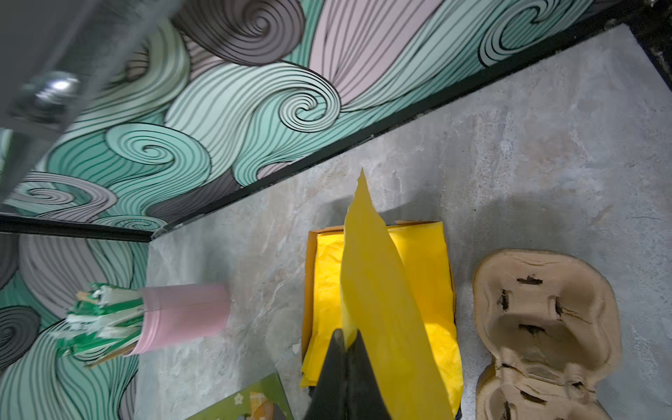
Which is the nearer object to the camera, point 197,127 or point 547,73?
point 547,73

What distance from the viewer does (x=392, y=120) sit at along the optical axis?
0.439 meters

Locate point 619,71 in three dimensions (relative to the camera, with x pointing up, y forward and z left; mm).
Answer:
(161, 297, -351)

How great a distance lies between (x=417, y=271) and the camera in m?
0.293

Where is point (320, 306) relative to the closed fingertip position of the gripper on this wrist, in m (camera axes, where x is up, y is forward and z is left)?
(-0.092, 0.270, 0.035)

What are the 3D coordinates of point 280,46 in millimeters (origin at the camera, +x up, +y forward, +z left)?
(197, 307, 81)

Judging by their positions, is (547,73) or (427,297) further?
(547,73)

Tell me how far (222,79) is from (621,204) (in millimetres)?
524

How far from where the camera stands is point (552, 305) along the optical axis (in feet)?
0.783

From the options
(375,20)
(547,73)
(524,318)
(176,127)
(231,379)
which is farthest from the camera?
(231,379)

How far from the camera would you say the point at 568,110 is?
0.311 meters

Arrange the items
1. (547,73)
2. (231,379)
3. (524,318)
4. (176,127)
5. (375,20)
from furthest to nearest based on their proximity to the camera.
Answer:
1. (231,379)
2. (176,127)
3. (547,73)
4. (375,20)
5. (524,318)

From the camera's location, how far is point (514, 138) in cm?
33.1

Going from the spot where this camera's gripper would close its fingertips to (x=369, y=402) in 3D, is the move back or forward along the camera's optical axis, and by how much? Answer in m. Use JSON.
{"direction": "back", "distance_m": 0.034}

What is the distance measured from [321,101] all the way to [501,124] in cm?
27.6

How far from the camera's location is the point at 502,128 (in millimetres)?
342

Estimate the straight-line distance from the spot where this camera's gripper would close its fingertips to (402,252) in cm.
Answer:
22.2

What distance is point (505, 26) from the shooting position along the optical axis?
313 mm

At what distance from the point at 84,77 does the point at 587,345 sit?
1.438 feet

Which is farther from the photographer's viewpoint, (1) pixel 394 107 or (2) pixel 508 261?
(1) pixel 394 107

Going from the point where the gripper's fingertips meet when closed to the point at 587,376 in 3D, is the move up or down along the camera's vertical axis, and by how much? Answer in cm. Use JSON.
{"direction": "down", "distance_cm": 8.6}

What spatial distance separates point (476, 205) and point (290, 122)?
33.2 centimetres

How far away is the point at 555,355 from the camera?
0.749 feet

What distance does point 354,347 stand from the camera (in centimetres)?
8.1

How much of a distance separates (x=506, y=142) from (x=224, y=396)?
2.124 feet

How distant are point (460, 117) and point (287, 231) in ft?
1.190

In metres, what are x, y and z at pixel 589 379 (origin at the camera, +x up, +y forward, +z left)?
(-0.140, 0.204, -0.214)
